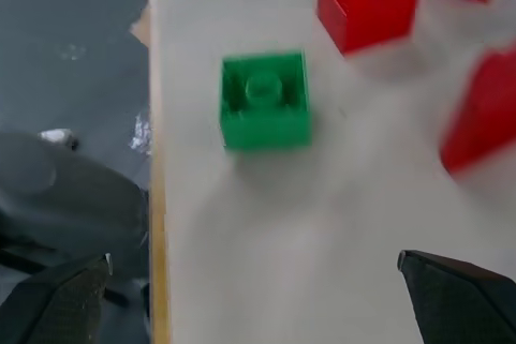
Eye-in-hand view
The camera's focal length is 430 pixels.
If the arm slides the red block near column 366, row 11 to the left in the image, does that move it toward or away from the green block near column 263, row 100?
toward

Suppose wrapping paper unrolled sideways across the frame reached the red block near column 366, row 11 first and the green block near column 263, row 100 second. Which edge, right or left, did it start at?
right

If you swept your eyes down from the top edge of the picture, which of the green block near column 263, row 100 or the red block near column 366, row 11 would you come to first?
the red block

